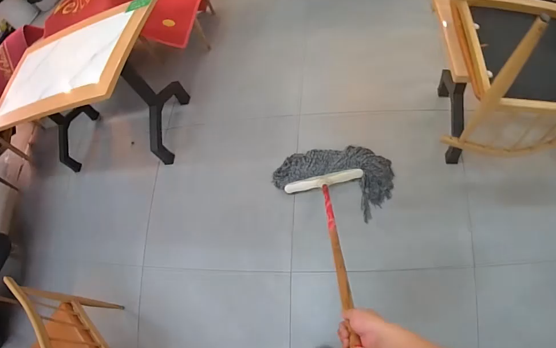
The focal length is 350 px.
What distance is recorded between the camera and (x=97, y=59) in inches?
48.76

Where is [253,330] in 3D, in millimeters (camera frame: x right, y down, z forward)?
(-119, 638, 1346)

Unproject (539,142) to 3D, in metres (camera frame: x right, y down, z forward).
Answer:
(0.827, -0.122, 0.893)

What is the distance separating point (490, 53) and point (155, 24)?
1.551 m

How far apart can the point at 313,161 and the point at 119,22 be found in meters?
1.097

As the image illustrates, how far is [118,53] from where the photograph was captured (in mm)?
1220

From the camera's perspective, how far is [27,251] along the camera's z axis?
71.48 inches

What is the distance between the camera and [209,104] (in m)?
1.876

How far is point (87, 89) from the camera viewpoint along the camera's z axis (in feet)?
3.907

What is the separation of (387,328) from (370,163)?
42.36 inches

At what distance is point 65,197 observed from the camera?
6.296ft

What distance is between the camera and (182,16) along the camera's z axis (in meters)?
1.670

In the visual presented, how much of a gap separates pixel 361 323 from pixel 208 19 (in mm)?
2153

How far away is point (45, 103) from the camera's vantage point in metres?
1.234

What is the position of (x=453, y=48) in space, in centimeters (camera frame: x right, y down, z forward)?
(47.3, -36.4, 85.0)

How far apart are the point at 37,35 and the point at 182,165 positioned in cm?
144.0

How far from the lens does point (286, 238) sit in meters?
1.509
